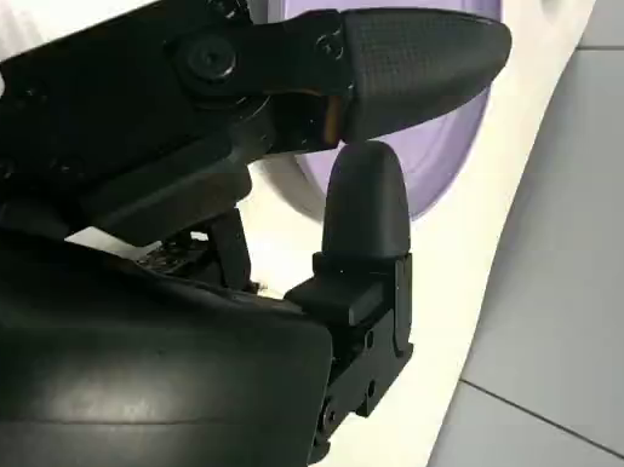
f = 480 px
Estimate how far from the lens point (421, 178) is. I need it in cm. 32.5
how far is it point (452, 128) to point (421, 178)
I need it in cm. 5.1
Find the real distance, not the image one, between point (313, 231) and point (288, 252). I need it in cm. 2.1
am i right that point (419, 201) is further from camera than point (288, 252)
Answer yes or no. yes
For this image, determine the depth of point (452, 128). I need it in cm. 34.2
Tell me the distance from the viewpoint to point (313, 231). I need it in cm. 27.7
